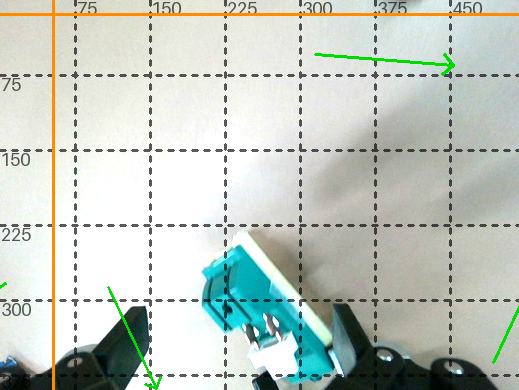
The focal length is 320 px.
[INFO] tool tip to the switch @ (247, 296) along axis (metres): 0.05
